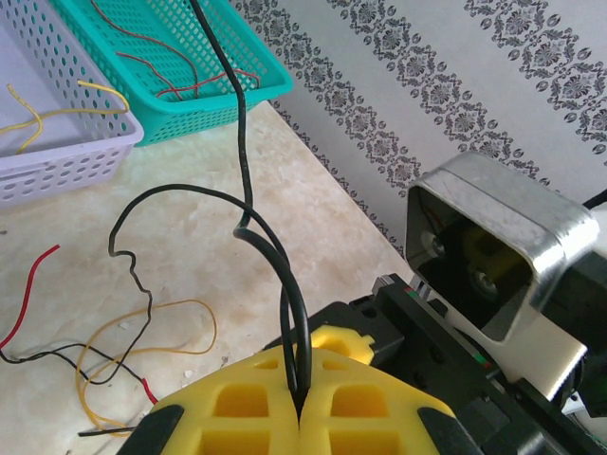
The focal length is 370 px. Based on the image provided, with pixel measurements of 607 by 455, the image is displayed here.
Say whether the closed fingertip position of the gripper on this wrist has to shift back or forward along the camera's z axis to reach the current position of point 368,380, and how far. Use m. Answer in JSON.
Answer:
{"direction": "back", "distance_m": 0.020}

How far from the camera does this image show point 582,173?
0.536 metres

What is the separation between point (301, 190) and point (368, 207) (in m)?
0.199

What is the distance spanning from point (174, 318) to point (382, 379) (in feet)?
1.063

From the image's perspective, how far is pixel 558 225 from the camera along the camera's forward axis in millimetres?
87

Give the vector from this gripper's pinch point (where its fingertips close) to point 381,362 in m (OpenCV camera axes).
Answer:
(0.031, 0.015, 0.046)

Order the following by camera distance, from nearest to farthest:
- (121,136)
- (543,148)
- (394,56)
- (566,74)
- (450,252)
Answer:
(450,252) < (121,136) < (566,74) < (543,148) < (394,56)

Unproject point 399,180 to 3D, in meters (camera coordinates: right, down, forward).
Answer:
(0.188, -0.092, 0.684)

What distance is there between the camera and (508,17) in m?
0.510

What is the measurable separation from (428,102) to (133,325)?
54.1 cm

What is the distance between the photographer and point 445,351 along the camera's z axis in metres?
0.130

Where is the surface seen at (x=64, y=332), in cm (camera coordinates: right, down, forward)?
(-19.1, 8.3, 30.3)

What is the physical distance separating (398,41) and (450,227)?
58.7 centimetres

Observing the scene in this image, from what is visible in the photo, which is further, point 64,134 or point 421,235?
point 64,134

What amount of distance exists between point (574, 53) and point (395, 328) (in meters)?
0.551

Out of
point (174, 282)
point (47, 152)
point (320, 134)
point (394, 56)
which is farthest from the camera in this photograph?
point (320, 134)

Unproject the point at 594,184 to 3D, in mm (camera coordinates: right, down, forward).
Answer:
(431, -67, 535)

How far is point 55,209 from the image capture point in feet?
1.149

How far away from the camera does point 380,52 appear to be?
24.16 inches

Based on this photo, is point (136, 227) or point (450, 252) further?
point (136, 227)

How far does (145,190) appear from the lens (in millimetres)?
421

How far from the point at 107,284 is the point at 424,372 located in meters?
0.303

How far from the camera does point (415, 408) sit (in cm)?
6.4

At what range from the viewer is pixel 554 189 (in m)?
0.562

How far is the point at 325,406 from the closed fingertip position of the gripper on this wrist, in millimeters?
29

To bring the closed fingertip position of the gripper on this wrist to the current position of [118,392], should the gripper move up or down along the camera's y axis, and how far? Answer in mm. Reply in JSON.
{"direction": "down", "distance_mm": 99}

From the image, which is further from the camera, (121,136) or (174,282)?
(174,282)
